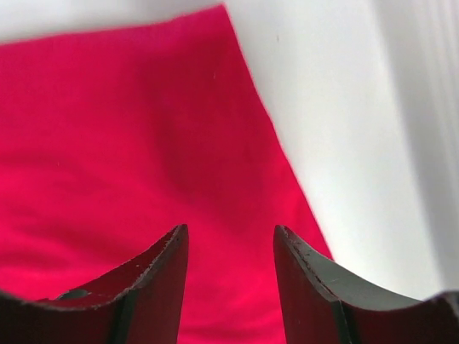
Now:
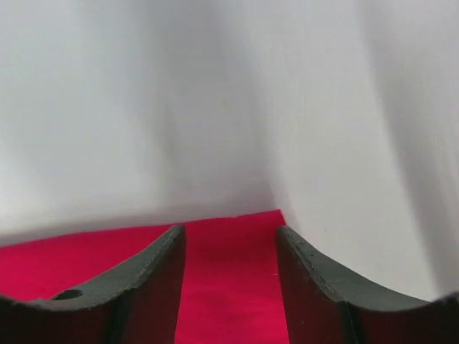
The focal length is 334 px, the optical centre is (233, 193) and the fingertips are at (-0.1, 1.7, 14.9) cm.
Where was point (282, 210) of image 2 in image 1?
[226, 4]
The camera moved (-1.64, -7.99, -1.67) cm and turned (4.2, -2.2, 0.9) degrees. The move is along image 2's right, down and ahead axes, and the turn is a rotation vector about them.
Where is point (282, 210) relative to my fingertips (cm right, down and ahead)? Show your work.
Match in image 1: (226, 4)
Lens distortion: small
With the camera's turn undone = (226, 4) rotated by (-4.2, 2.2, -0.9) degrees = (236, 35)
Parallax in y = 35 - 210 = -175 px
Pixels from centre = 35 - 193 = -158 px
Depth = (focal length * move down - pixels from centre * move ahead) / parallax = (334 * (-7.99) - (-158) * (-1.67)) / (-175) = (-2668.66 - 263.86) / (-175) = -2932.52 / (-175) = 16.8 cm
Right of the camera = (x - centre x) * depth / focal length = (282 - 233) * 16.8 / 334 = 2.5 cm
Down from the camera = (y - centre y) * depth / focal length = (210 - 193) * 16.8 / 334 = 0.9 cm
From the fingertips = (right, down, depth) - fingertips = (2.5, 0.9, 16.8) - (-0.1, 1.7, 14.9) = (2.6, -0.8, 1.9) cm
Between the fingers? no
